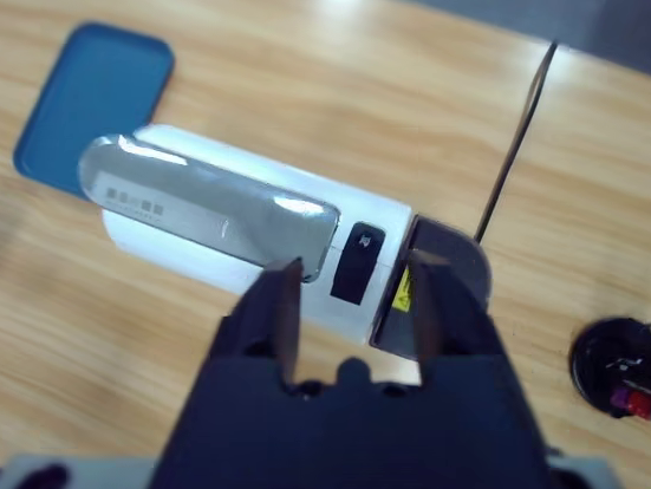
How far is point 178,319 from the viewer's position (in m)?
0.452

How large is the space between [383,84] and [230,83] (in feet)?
0.667

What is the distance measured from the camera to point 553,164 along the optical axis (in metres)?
0.419

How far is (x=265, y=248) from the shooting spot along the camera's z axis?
22.0 centimetres

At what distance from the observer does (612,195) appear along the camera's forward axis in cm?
40.3

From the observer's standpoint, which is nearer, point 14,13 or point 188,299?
point 188,299

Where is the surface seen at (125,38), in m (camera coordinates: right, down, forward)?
(-0.280, -0.289, 0.537)

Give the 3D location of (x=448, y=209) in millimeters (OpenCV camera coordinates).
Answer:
(152, -43, 428)

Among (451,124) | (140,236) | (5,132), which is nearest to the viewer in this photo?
(140,236)

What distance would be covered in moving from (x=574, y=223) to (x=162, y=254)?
0.439m

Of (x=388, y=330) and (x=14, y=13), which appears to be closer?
(x=388, y=330)

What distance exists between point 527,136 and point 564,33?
1.147 metres

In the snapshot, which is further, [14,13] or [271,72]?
[14,13]

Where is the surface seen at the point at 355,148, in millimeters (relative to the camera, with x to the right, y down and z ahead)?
(38, -122, 460)

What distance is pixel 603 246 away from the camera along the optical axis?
394 mm

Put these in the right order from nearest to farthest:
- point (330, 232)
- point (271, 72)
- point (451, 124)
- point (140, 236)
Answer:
point (330, 232) < point (140, 236) < point (451, 124) < point (271, 72)

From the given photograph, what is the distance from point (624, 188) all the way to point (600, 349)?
0.197 m

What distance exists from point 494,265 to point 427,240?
0.655ft

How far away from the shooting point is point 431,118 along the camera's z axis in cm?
45.2

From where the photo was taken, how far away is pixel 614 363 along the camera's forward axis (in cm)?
35.8

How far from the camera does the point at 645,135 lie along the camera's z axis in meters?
0.409

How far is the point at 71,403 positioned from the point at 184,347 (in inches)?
6.54

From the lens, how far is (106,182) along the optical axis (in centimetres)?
23.7
